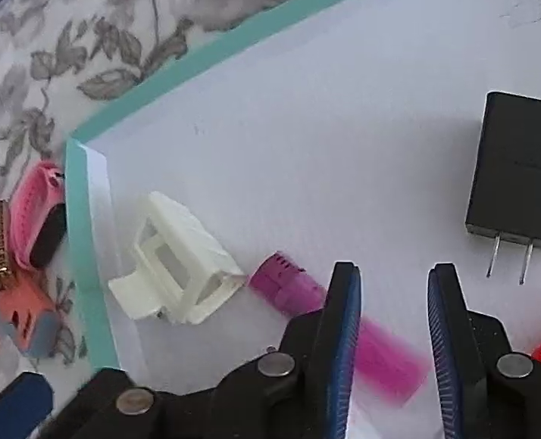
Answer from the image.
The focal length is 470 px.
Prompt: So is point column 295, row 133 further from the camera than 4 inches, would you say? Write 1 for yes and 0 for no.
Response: 1

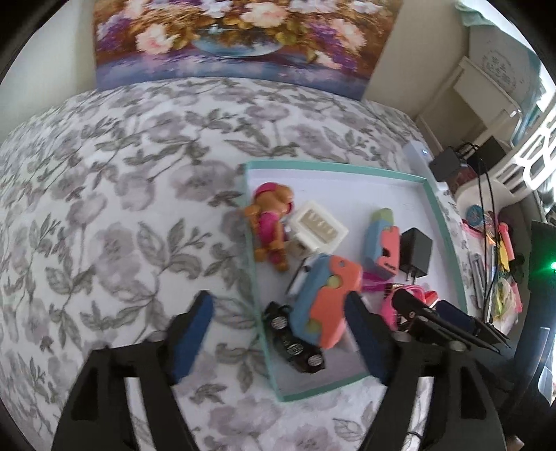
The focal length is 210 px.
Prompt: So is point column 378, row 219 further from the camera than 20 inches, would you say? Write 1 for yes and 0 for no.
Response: 0

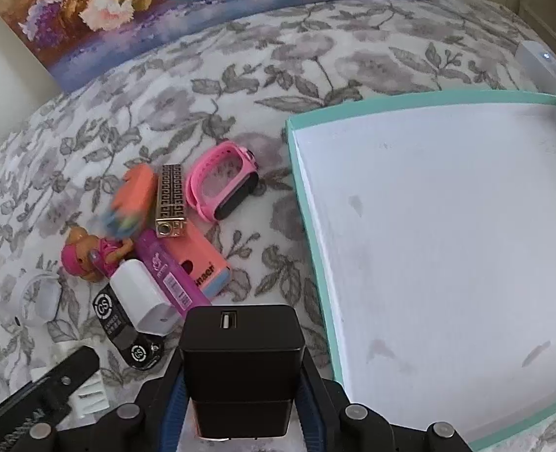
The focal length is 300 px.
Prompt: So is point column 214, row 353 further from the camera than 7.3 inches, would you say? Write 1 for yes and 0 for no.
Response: 0

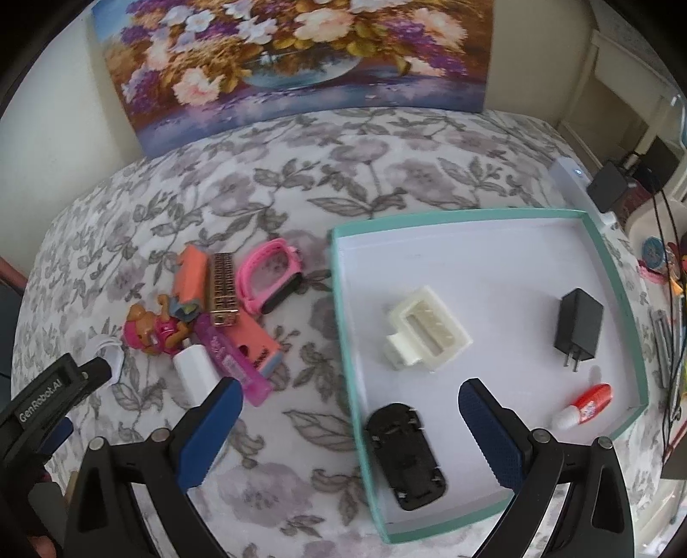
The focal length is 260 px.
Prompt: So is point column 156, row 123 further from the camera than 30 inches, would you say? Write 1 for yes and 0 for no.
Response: 0

